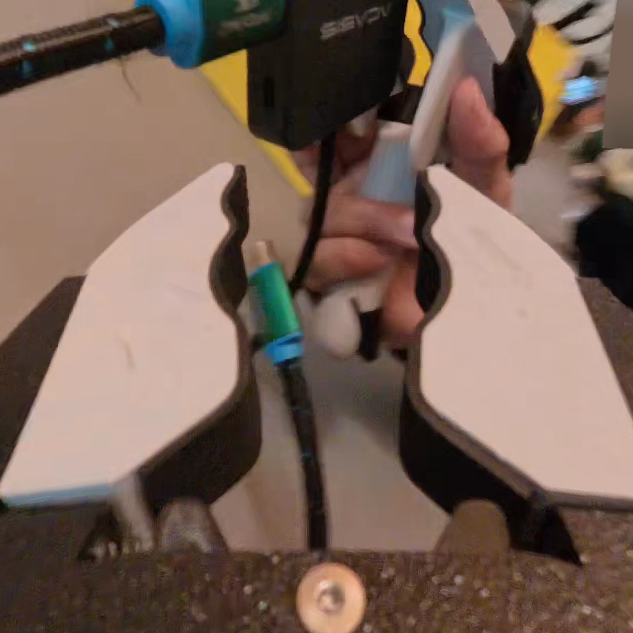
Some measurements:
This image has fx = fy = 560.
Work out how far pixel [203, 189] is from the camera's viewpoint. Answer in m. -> Roughly 0.112 m from the viewpoint.
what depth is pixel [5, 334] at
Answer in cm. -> Roughly 21.4 cm from the viewpoint.
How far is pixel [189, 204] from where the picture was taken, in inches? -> It's 4.2 in away.
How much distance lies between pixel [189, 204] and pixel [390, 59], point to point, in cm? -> Straight line: 8.9 cm.
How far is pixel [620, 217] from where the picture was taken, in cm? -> 93.7 cm, roughly.
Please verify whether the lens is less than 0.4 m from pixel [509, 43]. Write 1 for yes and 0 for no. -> 1
